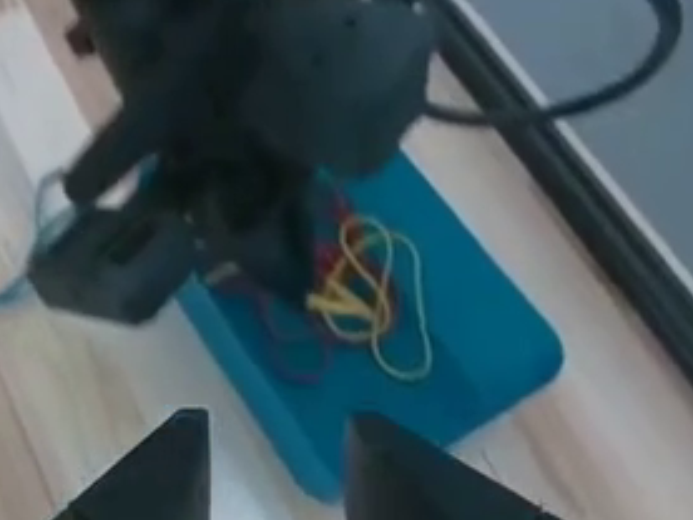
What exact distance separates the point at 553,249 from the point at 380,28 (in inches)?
10.48

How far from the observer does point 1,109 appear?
1.486 ft

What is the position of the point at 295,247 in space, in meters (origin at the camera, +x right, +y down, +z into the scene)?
(-0.022, -0.005, 0.334)

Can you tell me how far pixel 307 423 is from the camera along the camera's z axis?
40.3 centimetres

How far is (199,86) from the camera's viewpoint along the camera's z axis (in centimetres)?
26.2

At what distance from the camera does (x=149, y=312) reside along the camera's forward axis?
251 millimetres

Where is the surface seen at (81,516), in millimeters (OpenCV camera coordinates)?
(-24, 23, 69)

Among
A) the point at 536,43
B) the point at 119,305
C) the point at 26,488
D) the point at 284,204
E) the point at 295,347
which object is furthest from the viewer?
the point at 536,43

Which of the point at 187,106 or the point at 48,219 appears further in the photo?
the point at 48,219

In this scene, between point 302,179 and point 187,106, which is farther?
point 302,179

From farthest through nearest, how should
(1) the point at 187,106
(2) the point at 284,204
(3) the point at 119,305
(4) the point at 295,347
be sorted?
(4) the point at 295,347 > (2) the point at 284,204 > (1) the point at 187,106 > (3) the point at 119,305

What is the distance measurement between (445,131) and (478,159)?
0.086ft

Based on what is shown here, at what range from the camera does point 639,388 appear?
0.459 m

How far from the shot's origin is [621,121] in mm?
1786

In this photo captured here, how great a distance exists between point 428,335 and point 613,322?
108 mm

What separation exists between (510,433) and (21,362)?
25.0 cm

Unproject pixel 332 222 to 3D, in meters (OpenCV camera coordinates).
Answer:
(-0.010, -0.020, 0.457)

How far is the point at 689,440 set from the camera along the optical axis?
451mm

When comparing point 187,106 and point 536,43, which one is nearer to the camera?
point 187,106

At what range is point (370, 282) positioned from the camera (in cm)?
43.8

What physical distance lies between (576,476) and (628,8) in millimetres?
1744

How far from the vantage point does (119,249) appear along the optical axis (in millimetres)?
255

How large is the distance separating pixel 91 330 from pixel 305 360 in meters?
0.111
